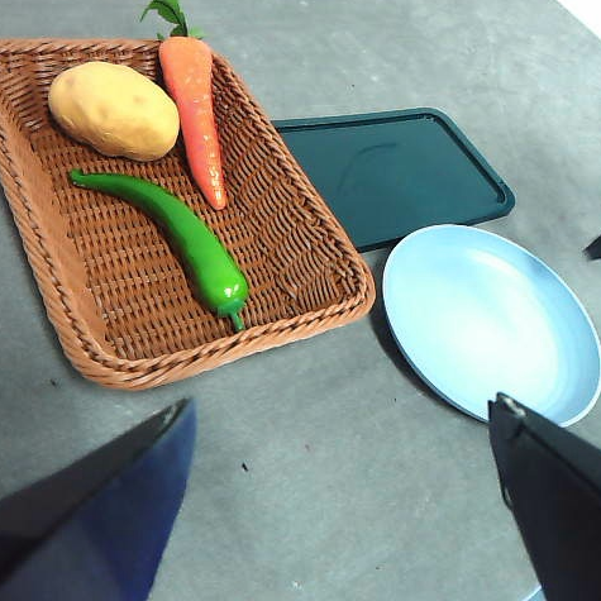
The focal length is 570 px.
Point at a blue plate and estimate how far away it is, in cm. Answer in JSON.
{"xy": [537, 373], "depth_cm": 47.9}
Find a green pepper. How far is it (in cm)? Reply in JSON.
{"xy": [176, 230], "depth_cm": 40.1}
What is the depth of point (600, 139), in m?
0.771
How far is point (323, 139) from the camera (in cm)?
56.8
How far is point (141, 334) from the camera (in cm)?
37.0
